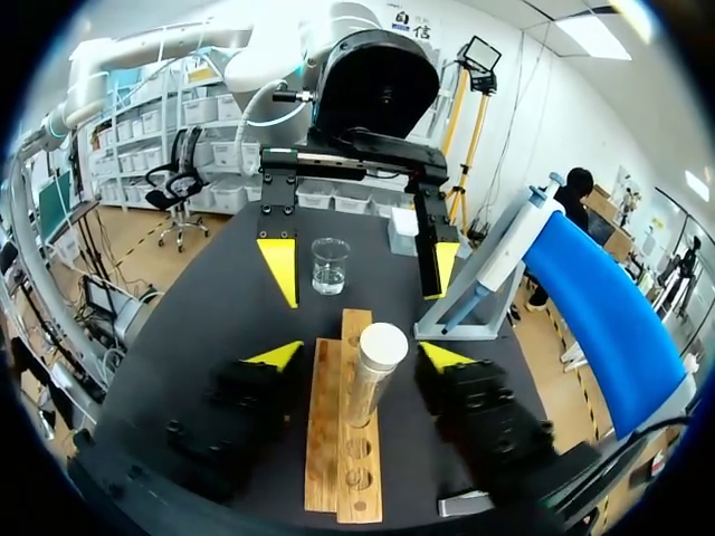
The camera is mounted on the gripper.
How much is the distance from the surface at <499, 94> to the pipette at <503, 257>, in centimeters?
251.2

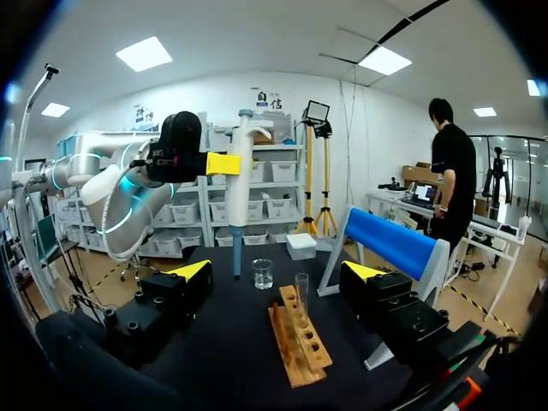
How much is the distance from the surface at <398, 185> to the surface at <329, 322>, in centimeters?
244.2

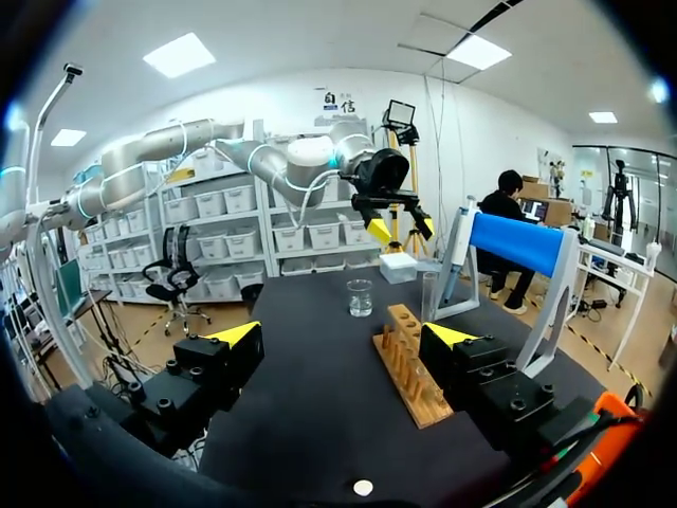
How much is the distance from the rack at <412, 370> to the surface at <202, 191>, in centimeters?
265.0

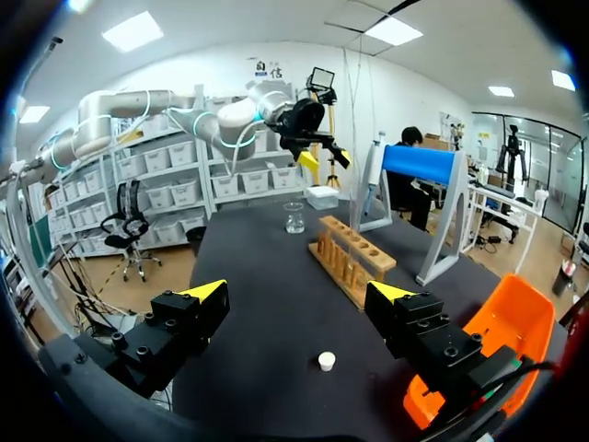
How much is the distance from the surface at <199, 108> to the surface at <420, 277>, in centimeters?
214.4

